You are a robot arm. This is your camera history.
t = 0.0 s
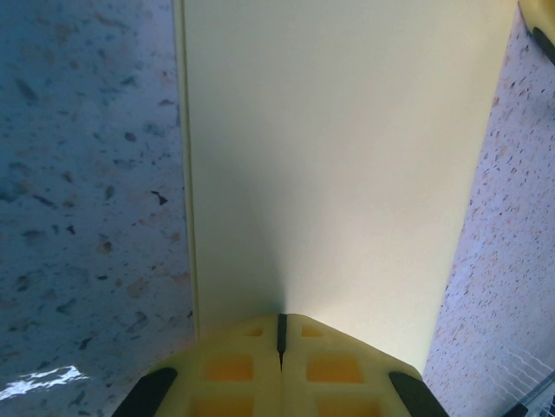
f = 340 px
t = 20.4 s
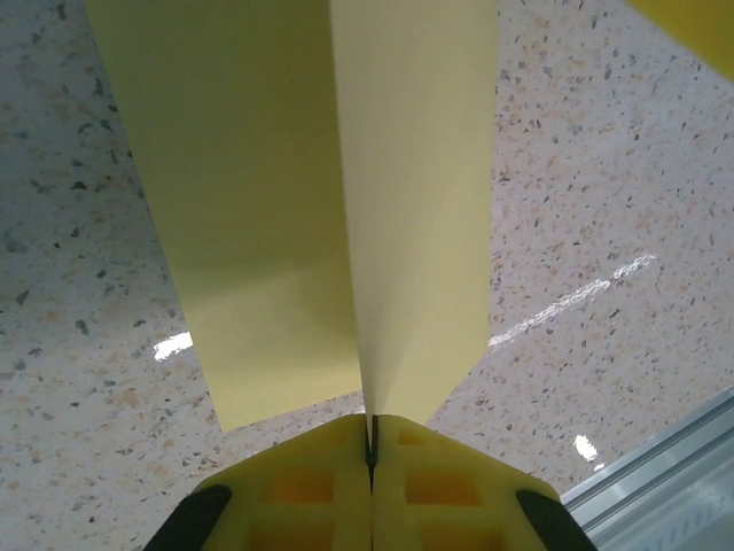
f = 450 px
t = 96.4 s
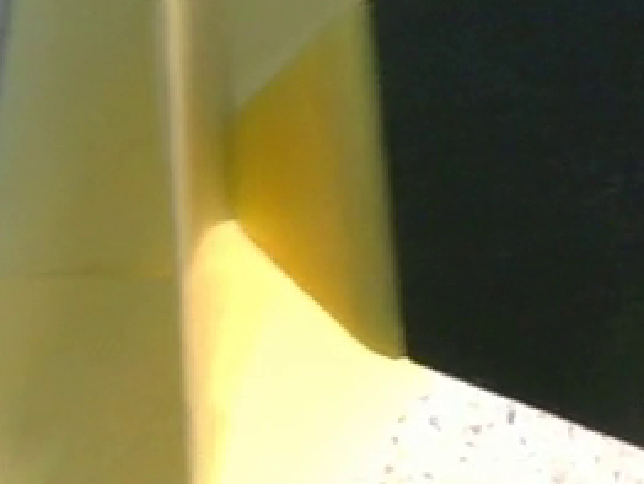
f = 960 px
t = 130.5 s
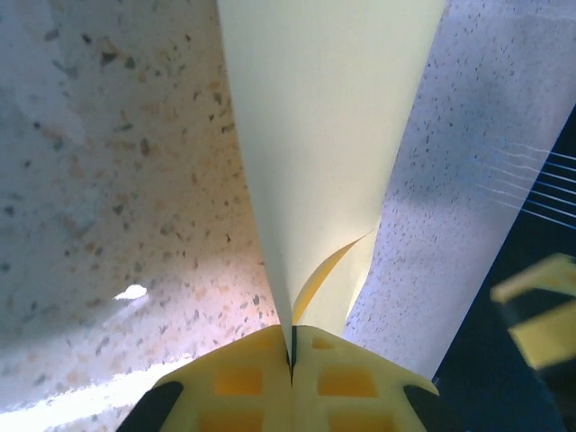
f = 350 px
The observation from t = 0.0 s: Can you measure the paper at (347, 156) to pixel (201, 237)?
3.9 centimetres
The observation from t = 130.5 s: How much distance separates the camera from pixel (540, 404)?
57.9 centimetres
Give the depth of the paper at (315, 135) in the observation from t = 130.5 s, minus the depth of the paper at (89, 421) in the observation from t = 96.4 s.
-2.2 centimetres
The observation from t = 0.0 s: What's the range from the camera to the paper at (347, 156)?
8.1 centimetres
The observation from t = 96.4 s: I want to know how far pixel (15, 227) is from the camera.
12.9 centimetres
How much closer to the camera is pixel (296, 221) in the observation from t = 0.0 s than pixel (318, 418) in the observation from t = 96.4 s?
8.1 centimetres
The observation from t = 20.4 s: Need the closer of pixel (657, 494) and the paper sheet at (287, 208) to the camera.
the paper sheet at (287, 208)
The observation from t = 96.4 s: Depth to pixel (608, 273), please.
8.4 centimetres
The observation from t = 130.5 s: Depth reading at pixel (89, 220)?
7.4 centimetres
